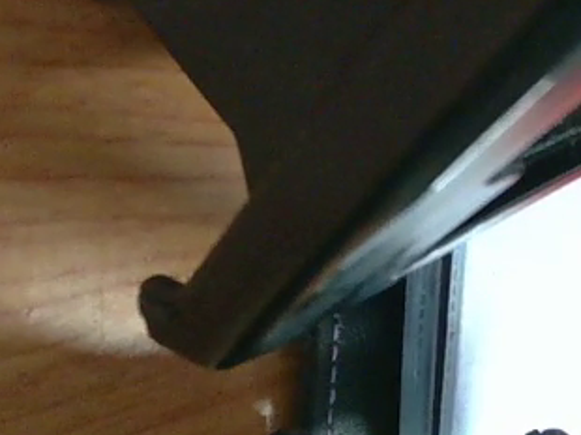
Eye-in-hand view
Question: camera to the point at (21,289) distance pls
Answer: 76 millimetres

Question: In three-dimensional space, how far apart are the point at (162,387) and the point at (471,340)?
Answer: 45 millimetres

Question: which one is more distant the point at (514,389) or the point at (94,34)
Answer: the point at (514,389)

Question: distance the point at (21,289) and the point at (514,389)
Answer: 75 millimetres

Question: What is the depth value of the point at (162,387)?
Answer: 87 millimetres

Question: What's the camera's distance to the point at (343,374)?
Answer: 98 millimetres

